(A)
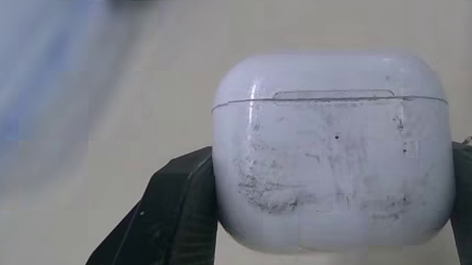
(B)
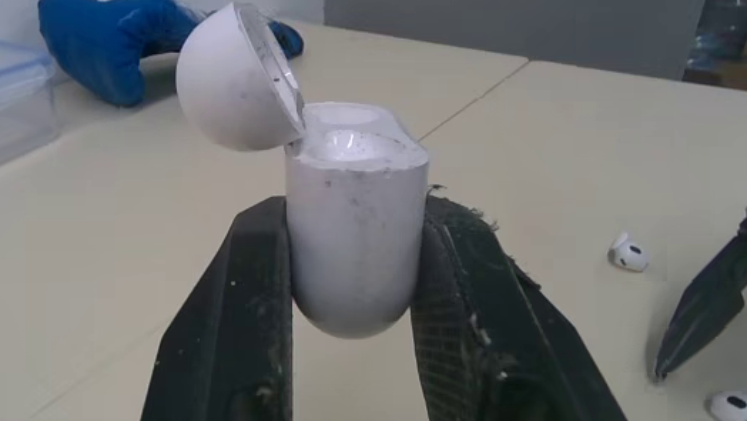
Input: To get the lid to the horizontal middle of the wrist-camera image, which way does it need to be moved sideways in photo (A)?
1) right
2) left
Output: 2
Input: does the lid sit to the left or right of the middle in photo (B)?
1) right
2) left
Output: 2
